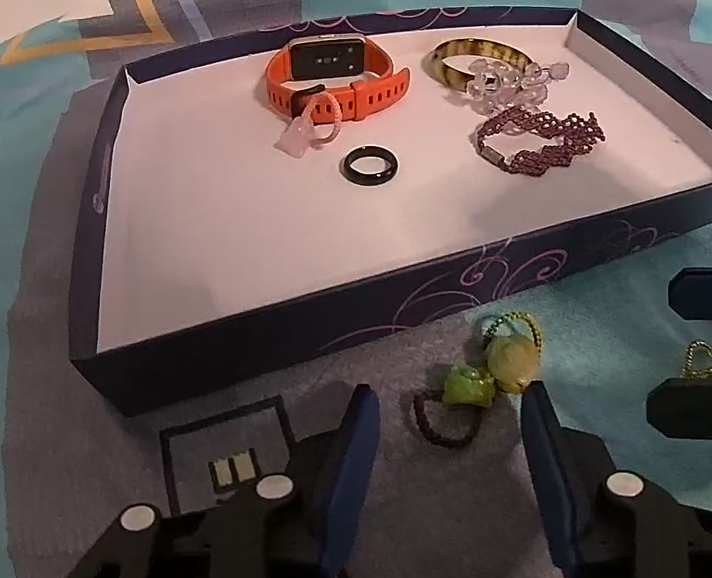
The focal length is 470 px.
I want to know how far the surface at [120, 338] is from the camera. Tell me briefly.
Somewhere near 13.6 centimetres.
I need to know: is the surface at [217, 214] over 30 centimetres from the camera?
no
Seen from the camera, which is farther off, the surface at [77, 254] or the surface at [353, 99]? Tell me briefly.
That's the surface at [353, 99].
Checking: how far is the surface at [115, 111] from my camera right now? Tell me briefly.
Looks like 19.6 centimetres.
